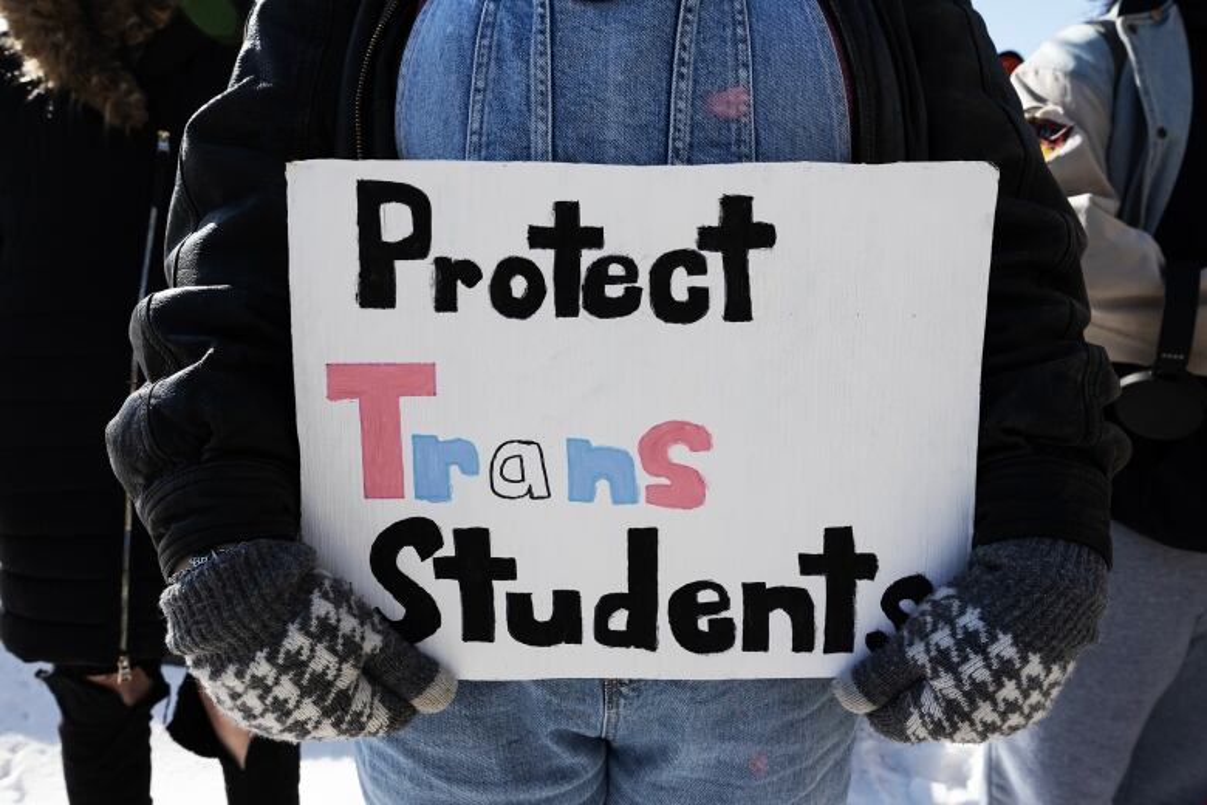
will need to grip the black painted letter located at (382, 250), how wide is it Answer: About 0.051 metres.
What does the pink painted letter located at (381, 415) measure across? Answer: About 0.076 metres.
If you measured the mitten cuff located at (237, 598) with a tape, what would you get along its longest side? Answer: About 0.108 metres.
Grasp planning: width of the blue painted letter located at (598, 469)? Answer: About 0.043 metres.
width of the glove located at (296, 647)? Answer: About 0.113 metres.
